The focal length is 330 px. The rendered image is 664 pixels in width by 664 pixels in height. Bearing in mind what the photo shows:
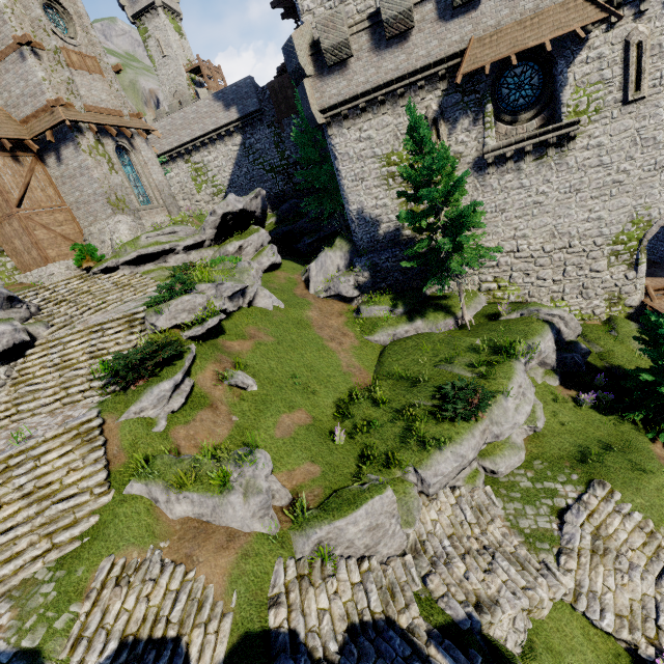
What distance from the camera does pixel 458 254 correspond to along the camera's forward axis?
1573cm

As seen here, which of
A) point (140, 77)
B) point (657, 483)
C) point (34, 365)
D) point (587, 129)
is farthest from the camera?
point (140, 77)

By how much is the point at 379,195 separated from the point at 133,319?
47.1 feet

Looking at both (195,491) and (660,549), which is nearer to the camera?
(195,491)

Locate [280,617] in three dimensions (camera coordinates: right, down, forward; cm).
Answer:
(-112, 624, 725)

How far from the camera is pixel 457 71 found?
16.1 metres

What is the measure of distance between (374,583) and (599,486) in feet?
28.1

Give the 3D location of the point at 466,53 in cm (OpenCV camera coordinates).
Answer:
(611, -1267, 1510)

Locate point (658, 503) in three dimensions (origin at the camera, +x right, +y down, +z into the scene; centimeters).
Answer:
(1056, 556, 1074)

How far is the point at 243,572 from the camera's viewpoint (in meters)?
7.85

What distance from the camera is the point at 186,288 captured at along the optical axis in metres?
13.6

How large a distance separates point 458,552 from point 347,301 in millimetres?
14582

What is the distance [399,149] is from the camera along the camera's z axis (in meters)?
18.1

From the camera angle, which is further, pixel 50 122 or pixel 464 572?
pixel 50 122

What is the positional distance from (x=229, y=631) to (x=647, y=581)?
454 inches

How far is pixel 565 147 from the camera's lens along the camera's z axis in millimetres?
16422

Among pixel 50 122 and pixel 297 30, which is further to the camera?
pixel 50 122

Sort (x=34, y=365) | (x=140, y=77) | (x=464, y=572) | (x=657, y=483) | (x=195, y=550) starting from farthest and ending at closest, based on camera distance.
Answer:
(x=140, y=77) > (x=34, y=365) > (x=657, y=483) > (x=464, y=572) > (x=195, y=550)

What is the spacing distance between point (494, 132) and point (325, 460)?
57.5 feet

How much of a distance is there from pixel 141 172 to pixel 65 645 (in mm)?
24510

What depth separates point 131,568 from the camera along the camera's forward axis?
7.43 meters

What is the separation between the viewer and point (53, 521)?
320 inches

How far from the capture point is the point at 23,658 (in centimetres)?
600
